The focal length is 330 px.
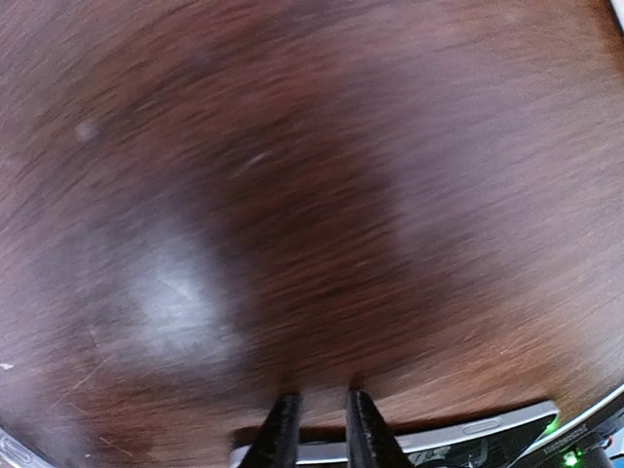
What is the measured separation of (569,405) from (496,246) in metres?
0.14

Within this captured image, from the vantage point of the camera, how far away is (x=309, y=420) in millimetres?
96

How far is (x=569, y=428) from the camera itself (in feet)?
0.46

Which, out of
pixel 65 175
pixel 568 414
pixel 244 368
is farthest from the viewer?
pixel 568 414

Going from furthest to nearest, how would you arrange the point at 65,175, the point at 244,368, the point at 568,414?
the point at 568,414 > the point at 244,368 > the point at 65,175

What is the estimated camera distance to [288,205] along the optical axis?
0.06 m

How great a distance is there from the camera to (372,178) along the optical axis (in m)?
0.06

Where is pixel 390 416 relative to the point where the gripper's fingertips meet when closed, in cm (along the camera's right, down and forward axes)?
(2.3, 0.9, 0.7)

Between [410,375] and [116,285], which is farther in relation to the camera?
[410,375]

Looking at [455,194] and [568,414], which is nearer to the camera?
[455,194]

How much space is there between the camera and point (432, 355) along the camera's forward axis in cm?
8.7

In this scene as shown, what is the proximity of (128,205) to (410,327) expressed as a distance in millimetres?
73

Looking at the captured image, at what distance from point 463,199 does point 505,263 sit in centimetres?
2.4

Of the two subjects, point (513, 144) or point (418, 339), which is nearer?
point (513, 144)

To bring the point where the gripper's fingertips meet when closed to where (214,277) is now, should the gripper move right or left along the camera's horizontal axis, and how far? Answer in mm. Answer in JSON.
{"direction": "left", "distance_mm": 24}

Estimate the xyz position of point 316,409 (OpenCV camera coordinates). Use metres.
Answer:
(0.000, 0.056, 0.094)

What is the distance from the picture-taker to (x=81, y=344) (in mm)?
77

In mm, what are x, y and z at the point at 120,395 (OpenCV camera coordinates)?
(-65, 54, 87)

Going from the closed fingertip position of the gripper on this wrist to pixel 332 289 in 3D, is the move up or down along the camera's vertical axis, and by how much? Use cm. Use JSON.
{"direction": "up", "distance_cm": 4.2}

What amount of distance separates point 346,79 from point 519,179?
4.5 centimetres

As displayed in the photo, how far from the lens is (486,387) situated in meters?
0.10

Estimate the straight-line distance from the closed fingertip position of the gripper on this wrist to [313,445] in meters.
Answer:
0.02

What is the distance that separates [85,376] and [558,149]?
15.1 cm

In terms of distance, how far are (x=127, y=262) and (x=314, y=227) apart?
4.3 centimetres

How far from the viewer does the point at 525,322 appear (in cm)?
8.6

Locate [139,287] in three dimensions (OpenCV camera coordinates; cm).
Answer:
(-4.2, 1.3, 7.0)

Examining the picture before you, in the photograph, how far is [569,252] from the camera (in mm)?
76
